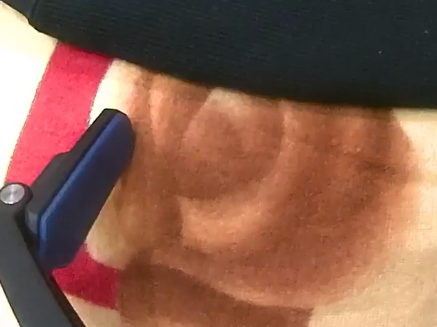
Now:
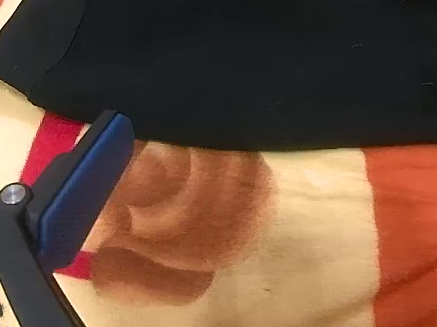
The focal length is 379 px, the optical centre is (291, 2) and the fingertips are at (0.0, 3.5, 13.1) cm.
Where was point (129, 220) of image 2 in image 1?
[180, 221]
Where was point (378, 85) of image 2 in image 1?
out of view
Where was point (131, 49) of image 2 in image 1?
out of view
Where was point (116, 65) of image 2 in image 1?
out of view
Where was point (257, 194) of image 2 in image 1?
[388, 182]
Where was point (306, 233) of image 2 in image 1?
out of view
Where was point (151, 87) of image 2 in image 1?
out of view
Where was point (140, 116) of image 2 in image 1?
[202, 46]
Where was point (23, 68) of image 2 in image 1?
out of view
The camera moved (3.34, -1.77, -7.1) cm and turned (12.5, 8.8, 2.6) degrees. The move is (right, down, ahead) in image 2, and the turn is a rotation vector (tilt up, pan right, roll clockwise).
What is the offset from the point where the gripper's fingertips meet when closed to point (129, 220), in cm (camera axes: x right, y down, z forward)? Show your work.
Same point in image 1: (180, 221)
Lens distortion: too large to triangulate
Estimated depth ≈ 14.1 cm
Right of the camera ≈ -7.5 cm
Down from the camera ≈ 10.0 cm
Offset = (right, down, depth) - fingertips = (-7.5, 10.0, 14.1) - (0.0, 3.5, 13.1) = (-7.5, 6.5, 1.0) cm
Between the fingers? no
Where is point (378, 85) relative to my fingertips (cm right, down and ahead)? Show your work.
Same point in image 1: out of view, so can't triangulate
Estimated depth ≈ 19.8 cm
Right of the camera ≈ 4.7 cm
Down from the camera ≈ 4.5 cm
Offset = (right, down, depth) - fingertips = (4.7, 4.5, 19.8) - (0.0, 3.5, 13.1) = (4.7, 1.0, 6.7) cm
Between the fingers? no
